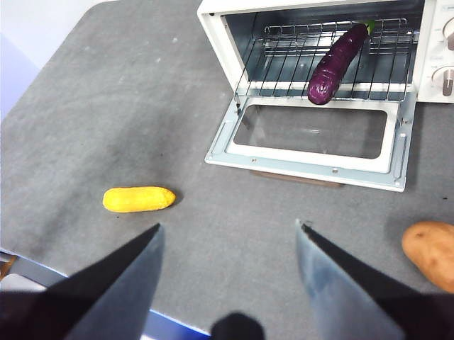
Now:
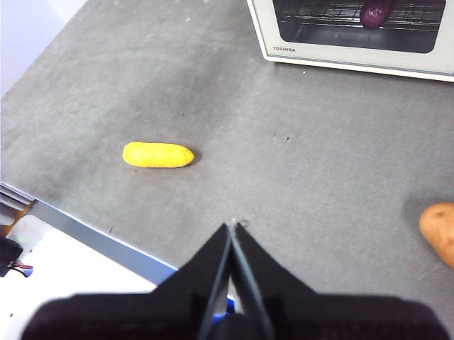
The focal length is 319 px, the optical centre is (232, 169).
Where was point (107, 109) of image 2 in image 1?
[85, 156]
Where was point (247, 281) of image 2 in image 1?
on the gripper
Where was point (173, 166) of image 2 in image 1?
[155, 208]
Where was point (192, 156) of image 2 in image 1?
[173, 197]
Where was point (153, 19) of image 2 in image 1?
[125, 62]
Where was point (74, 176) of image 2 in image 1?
[55, 228]
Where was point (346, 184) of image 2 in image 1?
[327, 211]
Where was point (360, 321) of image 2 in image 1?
on the gripper
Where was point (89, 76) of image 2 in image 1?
[65, 123]
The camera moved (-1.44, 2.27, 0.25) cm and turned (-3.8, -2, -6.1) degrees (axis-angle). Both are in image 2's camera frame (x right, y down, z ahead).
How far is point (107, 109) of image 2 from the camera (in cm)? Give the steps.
In image 1: (85, 156)
Lens distortion: small
Without the rotation = (85, 156) rotated by (3.8, 2, 6.1) degrees = (101, 120)
Disparity in y = 120 - 109 = 11 px
Pixels from centre = 120 - 169 = -49 px
Depth = (focal length * move down - pixels from centre * move ahead) / disparity = (319 * 2.27 - (-49) * 0.25) / 11 = (724.13 - (-12.25)) / 11 = 736.38 / 11 = 66.9 cm
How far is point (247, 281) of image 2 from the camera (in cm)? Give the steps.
In image 1: it moves with the camera, so can't triangulate
Depth by eye ≈ 8.9 cm
